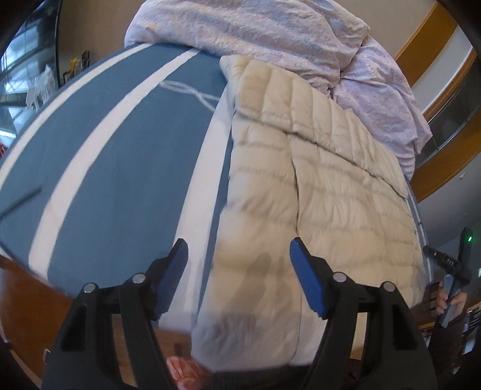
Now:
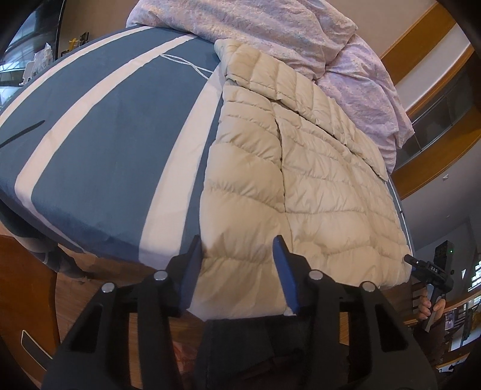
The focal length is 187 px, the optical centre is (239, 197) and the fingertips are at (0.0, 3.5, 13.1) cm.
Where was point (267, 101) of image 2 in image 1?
[282, 135]
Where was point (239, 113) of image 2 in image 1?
[251, 166]
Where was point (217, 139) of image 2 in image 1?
[227, 207]
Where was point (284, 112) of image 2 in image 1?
[301, 147]
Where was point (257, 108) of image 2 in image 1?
[272, 149]
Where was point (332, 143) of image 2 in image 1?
[352, 174]
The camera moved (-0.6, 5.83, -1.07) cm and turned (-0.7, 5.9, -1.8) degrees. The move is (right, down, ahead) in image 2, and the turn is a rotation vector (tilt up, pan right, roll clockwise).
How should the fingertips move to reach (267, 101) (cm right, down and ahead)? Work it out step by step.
In image 1: (282, 135)
Lens distortion: too large to triangulate
Depth ≈ 24.3 cm
Right of the camera ≈ 4.0 cm
Down from the camera ≈ -13.9 cm
Offset = (right, down, depth) − fingertips = (4.0, -13.9, 24.3) − (0.0, 3.5, 13.1) = (4.0, -17.4, 11.2) cm
If I closed now, would that point be between the fingertips? no
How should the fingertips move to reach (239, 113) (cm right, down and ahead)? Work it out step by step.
In image 1: (251, 166)
Lens distortion: too large to triangulate
Depth ≈ 18.9 cm
Right of the camera ≈ 0.0 cm
Down from the camera ≈ -9.1 cm
Offset = (right, down, depth) − fingertips = (0.0, -9.1, 18.9) − (0.0, 3.5, 13.1) = (0.0, -12.6, 5.8) cm
If I closed now, would that point be between the fingertips? no
